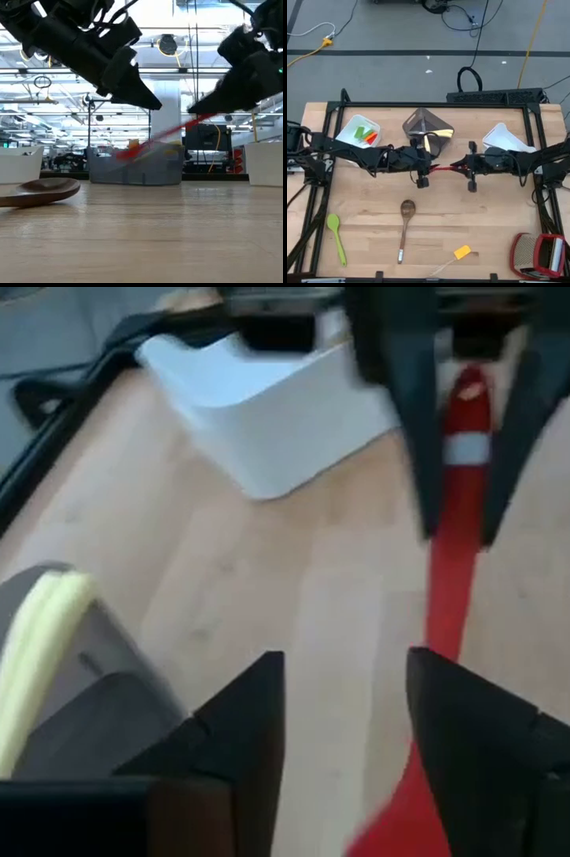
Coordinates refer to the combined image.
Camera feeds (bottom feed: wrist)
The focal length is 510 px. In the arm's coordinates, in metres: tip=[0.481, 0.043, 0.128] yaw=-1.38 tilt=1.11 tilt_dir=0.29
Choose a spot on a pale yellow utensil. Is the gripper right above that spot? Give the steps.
Pale yellow utensil: at (21, 681)
Where the gripper would land: (389, 843)
Gap right in the picture ≈ -0.132 m
Gap up in the picture ≈ 0.047 m
Picture right, in the arm's axes = (cos(yaw), sin(yaw)) = (cos(-1.38), sin(-1.38)) = (0.190, -0.982)
Picture up, in the arm's axes = (-sin(yaw), cos(yaw)) = (0.982, 0.190)
Move = gap right · picture right + gap up · picture up = -0.132 · (0.190, -0.982) + 0.047 · (0.982, 0.190) = (0.021, 0.139) m
New position = tip + move = (0.481, 0.043) + (0.021, 0.139) = (0.502, 0.182) m
Distance to move = √(0.021² + 0.139²) = 0.141 m
Lined up (within 0.02 m)? 0.141 ≥ 0.02, so no
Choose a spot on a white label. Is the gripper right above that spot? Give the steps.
White label: at (466, 449)
Where the gripper would land: (389, 843)
Gap right in the picture ≈ 0.039 m
Gap up in the picture ≈ 0.059 m
Picture right, in the arm's axes = (cos(yaw), sin(yaw)) = (cos(-1.38), sin(-1.38)) = (0.190, -0.982)
Picture up, in the arm's axes = (-sin(yaw), cos(yaw)) = (0.982, 0.190)
Move = gap right · picture right + gap up · picture up = 0.039 · (0.190, -0.982) + 0.059 · (0.982, 0.190) = (0.065, -0.027) m
New position = tip + move = (0.481, 0.043) + (0.065, -0.027) = (0.546, 0.016) m
Distance to move = √(0.065² + (-0.027)²) = 0.070 m
Lined up (within 0.02 m)? 0.070 ≥ 0.02, so no
